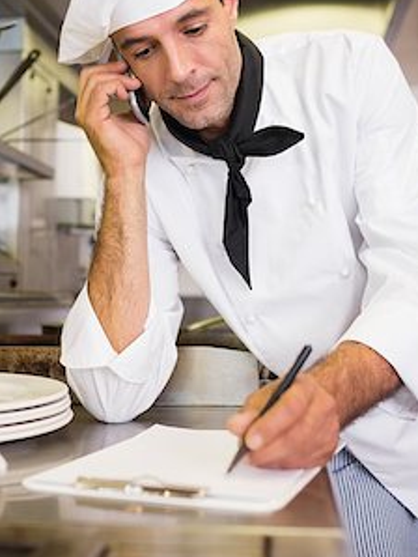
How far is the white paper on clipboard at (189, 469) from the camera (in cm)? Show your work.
Opposite edges: (25, 478), (290, 501)
Real size: about 20.9 cm
Apparent size = sqrt((290 - 25)^2 + (501 - 478)^2) = 266 px
Focal length: about 860 px
Depth = focal length * real size / apparent size = 860 * 20.9 / 266 = 67.6 cm
